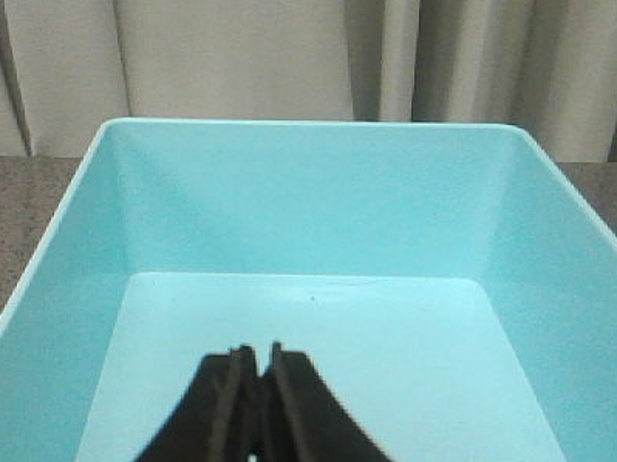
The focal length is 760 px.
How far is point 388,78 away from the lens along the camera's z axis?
0.615 m

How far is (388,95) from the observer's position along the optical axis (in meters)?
0.622

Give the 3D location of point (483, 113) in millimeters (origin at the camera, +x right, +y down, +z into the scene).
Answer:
(146, -99, 651)

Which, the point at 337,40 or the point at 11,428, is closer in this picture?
the point at 11,428

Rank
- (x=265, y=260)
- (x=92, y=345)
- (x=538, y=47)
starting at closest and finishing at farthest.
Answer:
(x=92, y=345)
(x=265, y=260)
(x=538, y=47)

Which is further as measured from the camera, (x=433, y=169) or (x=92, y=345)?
(x=433, y=169)

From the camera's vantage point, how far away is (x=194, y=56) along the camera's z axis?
59.1 cm

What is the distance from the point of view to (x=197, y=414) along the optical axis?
96mm

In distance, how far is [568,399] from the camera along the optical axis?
34.8 cm

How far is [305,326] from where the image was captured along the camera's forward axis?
426mm

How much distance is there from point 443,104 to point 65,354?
42.9 centimetres

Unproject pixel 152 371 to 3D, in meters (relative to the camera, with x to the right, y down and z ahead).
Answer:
(-0.080, 0.072, 0.386)

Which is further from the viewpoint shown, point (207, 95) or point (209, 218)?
point (207, 95)

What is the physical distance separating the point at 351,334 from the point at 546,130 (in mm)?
334

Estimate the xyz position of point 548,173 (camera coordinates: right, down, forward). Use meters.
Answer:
(0.118, -0.028, 0.386)

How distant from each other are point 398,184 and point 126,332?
17.5cm

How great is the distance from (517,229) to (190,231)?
0.609 feet

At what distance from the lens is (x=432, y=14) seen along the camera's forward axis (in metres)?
0.619

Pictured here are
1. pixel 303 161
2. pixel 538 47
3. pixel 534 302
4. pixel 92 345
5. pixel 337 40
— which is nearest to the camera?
pixel 92 345

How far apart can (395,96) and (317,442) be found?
0.554 metres

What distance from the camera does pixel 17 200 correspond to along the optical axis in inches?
21.76

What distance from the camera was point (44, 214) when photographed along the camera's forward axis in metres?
0.535
